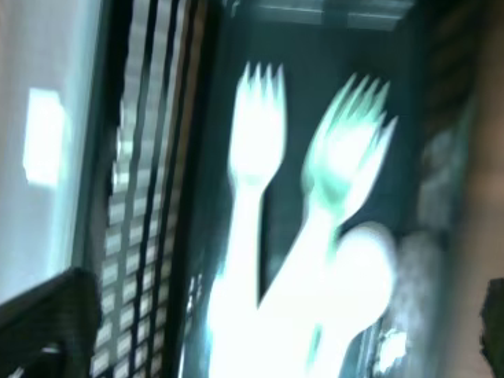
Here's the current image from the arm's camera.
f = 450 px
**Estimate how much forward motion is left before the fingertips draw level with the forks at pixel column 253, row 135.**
About 0.138 m.

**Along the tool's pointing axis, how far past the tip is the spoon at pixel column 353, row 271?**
I'd say 0.102 m.

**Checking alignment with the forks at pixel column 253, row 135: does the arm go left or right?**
Left, I think.

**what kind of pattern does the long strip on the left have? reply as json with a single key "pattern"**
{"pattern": "grid"}

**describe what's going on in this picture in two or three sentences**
some pale, overexposed cutlery is lying in a dark container, with dark gripper parts poking in at the lower corners. a dark strip with rows of openings runs along the left side of the container. the whole shot is pretty blurry.

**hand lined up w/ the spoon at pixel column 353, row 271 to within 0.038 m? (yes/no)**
no

